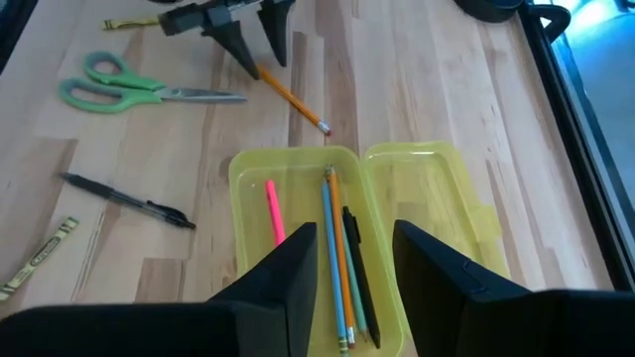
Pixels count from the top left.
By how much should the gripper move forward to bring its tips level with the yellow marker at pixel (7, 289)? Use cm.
The yellow marker at pixel (7, 289) is 12.4 cm ahead.
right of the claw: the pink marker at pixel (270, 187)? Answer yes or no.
No.
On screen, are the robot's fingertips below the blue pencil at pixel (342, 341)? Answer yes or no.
No.
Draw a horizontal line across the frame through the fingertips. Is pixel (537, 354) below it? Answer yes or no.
Yes.
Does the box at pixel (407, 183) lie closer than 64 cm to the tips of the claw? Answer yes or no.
Yes.
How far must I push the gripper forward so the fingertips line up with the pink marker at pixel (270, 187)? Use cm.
Approximately 22.1 cm.
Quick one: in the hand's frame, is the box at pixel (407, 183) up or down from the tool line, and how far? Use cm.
The gripper's vertical error to the box at pixel (407, 183), expressed in its own frame, is 8.8 cm down.
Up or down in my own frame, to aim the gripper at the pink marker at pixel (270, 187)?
For pointing at the pink marker at pixel (270, 187), the required vertical shift in the gripper's frame is down.
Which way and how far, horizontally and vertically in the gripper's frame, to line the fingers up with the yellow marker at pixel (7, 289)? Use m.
To center the yellow marker at pixel (7, 289) on the tool axis, the gripper moves 0.279 m left and 0.127 m down.
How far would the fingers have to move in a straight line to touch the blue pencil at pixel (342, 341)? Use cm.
Looks like 23.2 cm.
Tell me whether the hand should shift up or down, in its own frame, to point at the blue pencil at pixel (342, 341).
For pointing at the blue pencil at pixel (342, 341), the required vertical shift in gripper coordinates is down.
